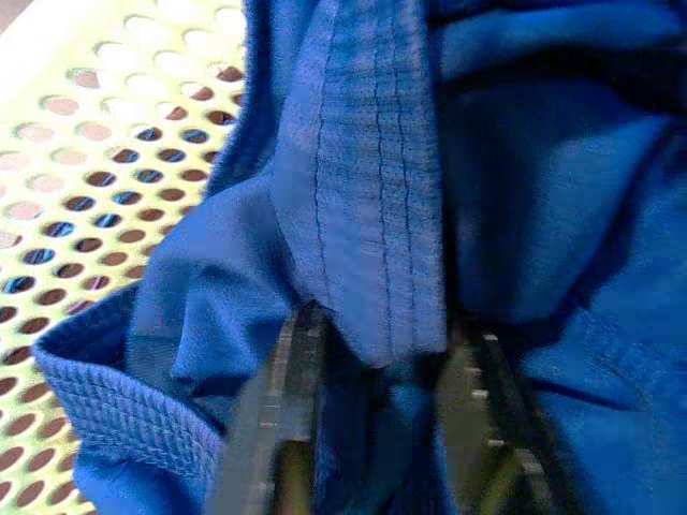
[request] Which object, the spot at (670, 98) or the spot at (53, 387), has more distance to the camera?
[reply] spot at (53, 387)
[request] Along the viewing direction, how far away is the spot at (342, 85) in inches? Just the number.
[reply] 2.8
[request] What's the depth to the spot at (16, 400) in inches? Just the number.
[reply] 5.4
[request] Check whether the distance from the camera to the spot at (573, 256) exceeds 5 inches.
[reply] No
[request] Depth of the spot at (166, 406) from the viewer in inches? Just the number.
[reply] 4.3
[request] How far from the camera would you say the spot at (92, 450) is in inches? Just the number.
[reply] 4.8
